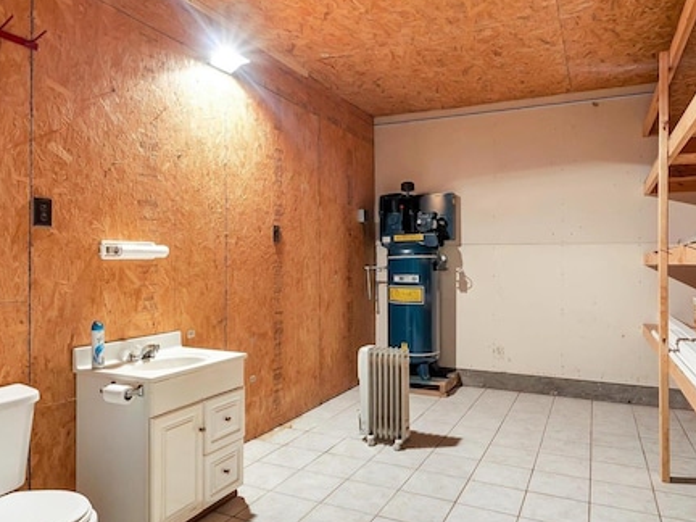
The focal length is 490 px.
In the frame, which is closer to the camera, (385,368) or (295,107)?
(385,368)

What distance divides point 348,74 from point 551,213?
228 cm

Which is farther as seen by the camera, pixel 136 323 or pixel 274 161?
pixel 274 161

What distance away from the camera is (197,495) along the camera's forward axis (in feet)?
7.68

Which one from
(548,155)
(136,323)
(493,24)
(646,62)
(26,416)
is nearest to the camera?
(26,416)

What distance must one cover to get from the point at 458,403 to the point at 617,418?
1.25 m

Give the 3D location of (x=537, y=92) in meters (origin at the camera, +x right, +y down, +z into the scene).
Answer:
(1.74, -1.54, 4.46)

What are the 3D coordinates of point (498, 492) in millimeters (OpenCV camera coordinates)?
(821, 1261, 2658)

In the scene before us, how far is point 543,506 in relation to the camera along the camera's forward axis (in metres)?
2.50

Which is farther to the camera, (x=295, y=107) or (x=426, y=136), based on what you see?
(x=426, y=136)

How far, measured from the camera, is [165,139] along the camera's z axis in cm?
275

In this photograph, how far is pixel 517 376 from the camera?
471cm

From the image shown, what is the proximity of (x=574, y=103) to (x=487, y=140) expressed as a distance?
826mm

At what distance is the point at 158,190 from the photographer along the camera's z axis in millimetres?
2712

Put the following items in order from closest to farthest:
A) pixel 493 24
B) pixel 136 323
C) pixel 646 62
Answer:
pixel 136 323
pixel 493 24
pixel 646 62

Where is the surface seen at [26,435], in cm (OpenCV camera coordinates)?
(-127, 69, 193)

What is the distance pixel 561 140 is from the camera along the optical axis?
4550 mm

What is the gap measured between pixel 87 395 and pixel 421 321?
3.00m

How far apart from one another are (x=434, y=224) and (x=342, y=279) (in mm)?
1037

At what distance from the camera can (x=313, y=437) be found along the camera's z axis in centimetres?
349

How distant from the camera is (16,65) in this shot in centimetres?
204

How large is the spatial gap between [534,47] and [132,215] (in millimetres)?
2927

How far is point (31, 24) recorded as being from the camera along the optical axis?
209 centimetres
